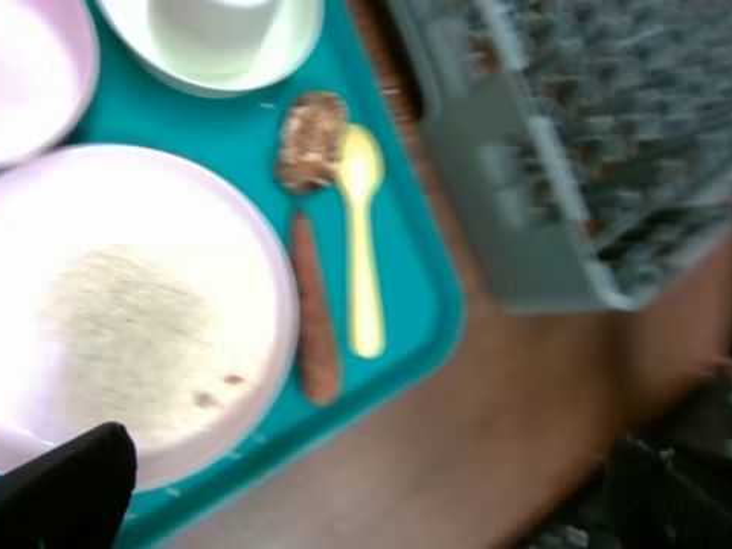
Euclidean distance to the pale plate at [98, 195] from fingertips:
245 mm
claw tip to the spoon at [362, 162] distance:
264 mm
